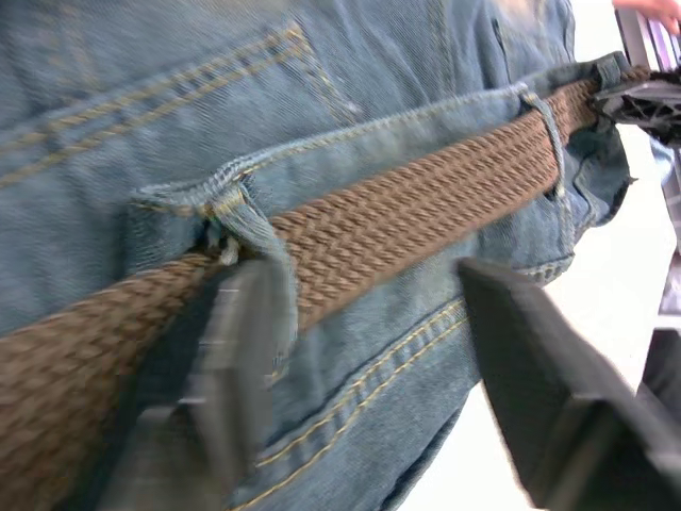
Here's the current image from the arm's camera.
Of the surface at x=528, y=269 and the surface at x=241, y=155, the lower depth value goes to the surface at x=241, y=155.
Between the surface at x=210, y=122 and the surface at x=321, y=220, the distance is 1.9 in.
Comparing how far the surface at x=73, y=347 and the surface at x=210, y=122 are from the camera, the farther is the surface at x=210, y=122.
Checking the surface at x=327, y=150 against the surface at x=253, y=219, the farther from the camera turns out to be the surface at x=327, y=150.
